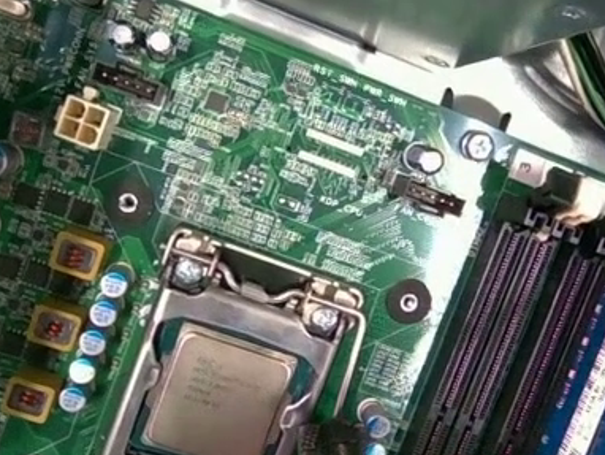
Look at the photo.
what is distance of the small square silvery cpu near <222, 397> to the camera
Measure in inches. 6.1 in
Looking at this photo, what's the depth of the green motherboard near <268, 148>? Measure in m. 0.155 m
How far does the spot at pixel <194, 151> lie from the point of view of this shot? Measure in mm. 153 mm
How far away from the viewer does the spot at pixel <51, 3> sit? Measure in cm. 14.4 cm
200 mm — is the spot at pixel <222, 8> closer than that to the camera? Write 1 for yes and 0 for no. 1
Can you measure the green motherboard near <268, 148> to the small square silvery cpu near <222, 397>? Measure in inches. 2.5 in
